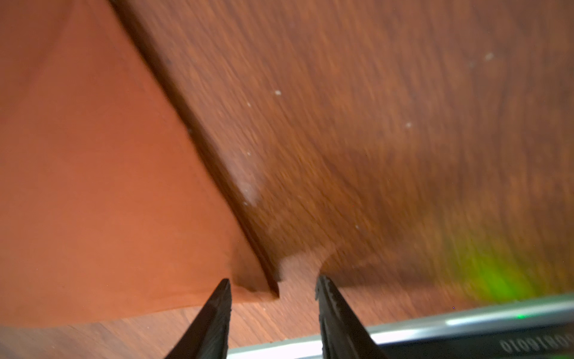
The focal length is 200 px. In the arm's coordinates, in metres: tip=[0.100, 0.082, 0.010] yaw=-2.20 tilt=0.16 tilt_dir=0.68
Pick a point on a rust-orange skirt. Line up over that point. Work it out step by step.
Rust-orange skirt: at (108, 186)
Going straight down, the gripper lands at: (283, 280)
Gap right in the picture: about -0.083 m
Gap up in the picture: about 0.043 m
Picture right, in the arm's axes = (cos(yaw), sin(yaw)) = (cos(-2.20), sin(-2.20)) = (-0.589, -0.808)
Picture up, in the arm's axes = (-sin(yaw), cos(yaw)) = (0.808, -0.589)
Move = gap right * picture right + gap up * picture up = -0.083 * (-0.589, -0.808) + 0.043 * (0.808, -0.589) = (0.084, 0.042) m
New position = tip + move = (0.100, 0.082) + (0.084, 0.042) = (0.184, 0.124) m
Length of the move = sqrt(0.084^2 + 0.042^2) = 0.094 m
Already lined up (within 0.02 m)? 0.094 >= 0.02, so no
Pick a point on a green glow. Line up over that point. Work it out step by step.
Green glow: at (494, 280)
Going straight down, the gripper lands at: (283, 280)
Gap right in the picture: about 0.085 m
Gap up in the picture: about 0.017 m
Picture right, in the arm's axes = (cos(yaw), sin(yaw)) = (cos(-2.20), sin(-2.20)) = (-0.589, -0.808)
Picture up, in the arm's axes = (-sin(yaw), cos(yaw)) = (0.808, -0.589)
Move = gap right * picture right + gap up * picture up = 0.085 * (-0.589, -0.808) + 0.017 * (0.808, -0.589) = (-0.036, -0.079) m
New position = tip + move = (0.100, 0.082) + (-0.036, -0.079) = (0.064, 0.003) m
Length of the move = sqrt((-0.036)^2 + (-0.079)^2) = 0.087 m
Already lined up (within 0.02 m)? 0.087 >= 0.02, so no
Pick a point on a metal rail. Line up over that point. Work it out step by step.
Metal rail: at (465, 320)
Going straight down, the gripper lands at: (283, 280)
Gap right in the picture: about 0.085 m
Gap up in the picture: about -0.008 m
Picture right, in the arm's axes = (cos(yaw), sin(yaw)) = (cos(-2.20), sin(-2.20)) = (-0.589, -0.808)
Picture up, in the arm's axes = (-sin(yaw), cos(yaw)) = (0.808, -0.589)
Move = gap right * picture right + gap up * picture up = 0.085 * (-0.589, -0.808) + (-0.008) * (0.808, -0.589) = (-0.057, -0.064) m
New position = tip + move = (0.100, 0.082) + (-0.057, -0.064) = (0.043, 0.018) m
Length of the move = sqrt((-0.057)^2 + (-0.064)^2) = 0.086 m
Already lined up (within 0.02 m)? 0.086 >= 0.02, so no
